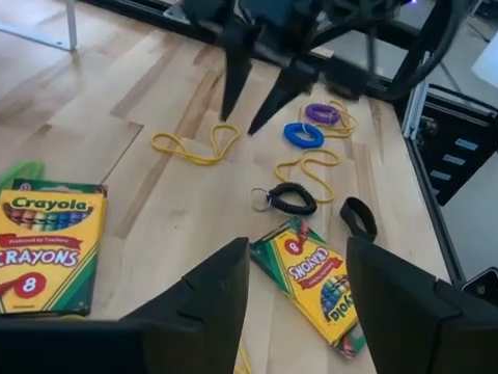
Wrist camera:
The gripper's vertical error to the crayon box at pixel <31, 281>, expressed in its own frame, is 0.077 m down.
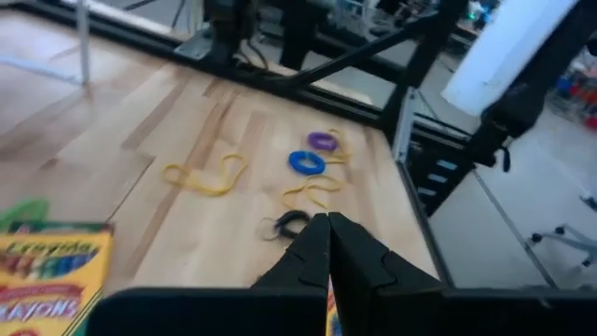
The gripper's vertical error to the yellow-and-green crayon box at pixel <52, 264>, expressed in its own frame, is 0.082 m down.
